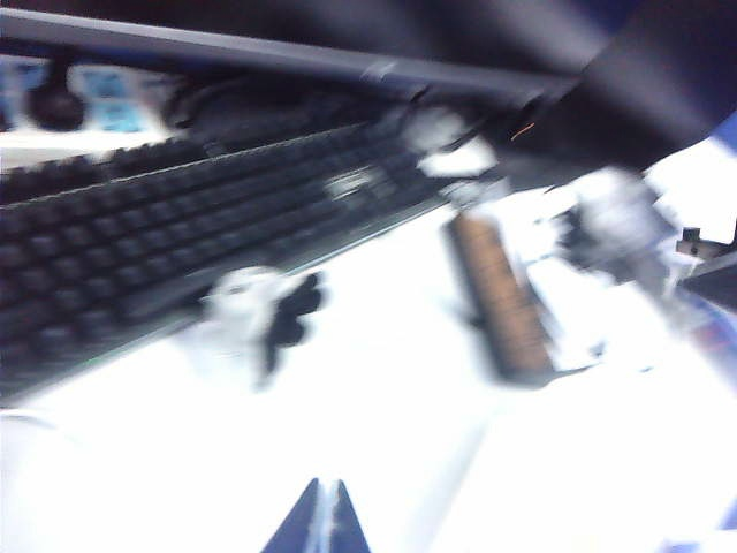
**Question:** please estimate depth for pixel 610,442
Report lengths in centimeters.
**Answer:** about 51.0 centimeters

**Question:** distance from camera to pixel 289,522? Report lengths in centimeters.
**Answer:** about 8.2 centimeters

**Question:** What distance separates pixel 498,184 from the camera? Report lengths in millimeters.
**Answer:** about 701 millimeters

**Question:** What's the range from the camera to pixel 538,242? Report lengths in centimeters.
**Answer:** about 66.5 centimeters

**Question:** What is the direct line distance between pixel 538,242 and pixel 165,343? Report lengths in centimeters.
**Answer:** about 47.4 centimeters

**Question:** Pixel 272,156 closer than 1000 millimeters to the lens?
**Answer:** yep

